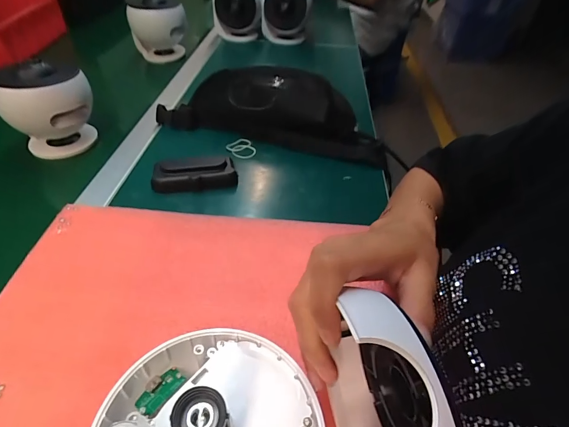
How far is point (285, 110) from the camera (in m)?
0.493
